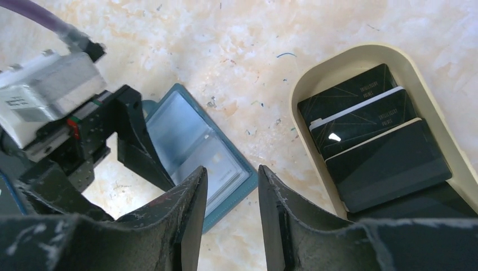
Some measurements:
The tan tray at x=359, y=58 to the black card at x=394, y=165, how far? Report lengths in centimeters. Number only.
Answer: 9.9
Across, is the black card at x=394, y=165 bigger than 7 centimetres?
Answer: no
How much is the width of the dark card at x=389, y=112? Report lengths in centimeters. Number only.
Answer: 2.7
